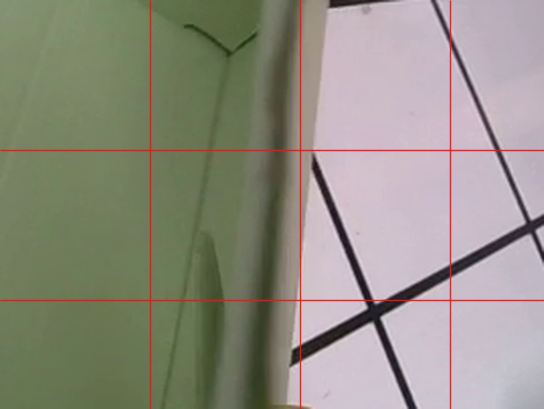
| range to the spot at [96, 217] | 186 millimeters |
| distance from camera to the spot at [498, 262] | 293 millimeters |
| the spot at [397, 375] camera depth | 243 millimeters |
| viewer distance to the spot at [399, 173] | 272 millimeters |
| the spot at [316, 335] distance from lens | 227 millimeters |
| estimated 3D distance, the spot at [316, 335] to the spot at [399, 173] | 72 millimeters |
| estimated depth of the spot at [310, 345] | 225 millimeters |
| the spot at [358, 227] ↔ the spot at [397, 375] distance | 45 millimeters |
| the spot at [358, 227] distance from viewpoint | 251 millimeters |
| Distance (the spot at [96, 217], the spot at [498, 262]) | 163 millimeters |
